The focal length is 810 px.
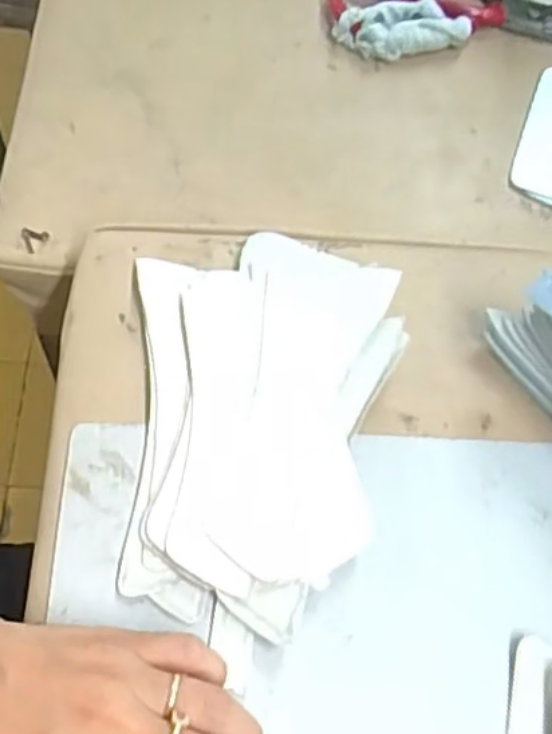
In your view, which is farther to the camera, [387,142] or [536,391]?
[387,142]

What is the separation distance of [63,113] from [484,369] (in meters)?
0.293

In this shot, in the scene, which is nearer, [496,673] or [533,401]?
[496,673]

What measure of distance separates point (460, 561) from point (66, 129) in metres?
0.339

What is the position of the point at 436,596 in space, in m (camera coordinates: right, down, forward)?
(0.070, 0.101, 0.351)

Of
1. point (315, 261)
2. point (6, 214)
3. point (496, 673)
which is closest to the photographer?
point (496, 673)

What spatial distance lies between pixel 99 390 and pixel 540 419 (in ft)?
0.701

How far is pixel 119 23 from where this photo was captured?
53.9 centimetres

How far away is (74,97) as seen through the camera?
507 mm

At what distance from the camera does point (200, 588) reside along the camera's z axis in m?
0.343

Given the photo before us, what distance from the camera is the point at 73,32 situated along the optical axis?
0.536 m

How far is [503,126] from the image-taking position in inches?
20.79

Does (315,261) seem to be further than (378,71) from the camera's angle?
No

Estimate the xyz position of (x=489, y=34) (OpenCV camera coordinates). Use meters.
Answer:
(0.140, -0.217, 0.555)

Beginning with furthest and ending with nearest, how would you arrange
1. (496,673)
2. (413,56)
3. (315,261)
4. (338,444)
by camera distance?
(413,56), (315,261), (338,444), (496,673)

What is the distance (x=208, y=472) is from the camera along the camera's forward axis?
35.8cm

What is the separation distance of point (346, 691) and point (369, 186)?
0.961ft

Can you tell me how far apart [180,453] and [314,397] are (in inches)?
2.63

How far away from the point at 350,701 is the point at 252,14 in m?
0.434

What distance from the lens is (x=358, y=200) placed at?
49.1cm

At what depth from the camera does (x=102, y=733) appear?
10.52 inches

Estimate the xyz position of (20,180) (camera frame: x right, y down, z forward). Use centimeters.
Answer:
(-14.8, -10.7, 47.6)

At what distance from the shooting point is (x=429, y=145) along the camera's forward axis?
0.513 metres
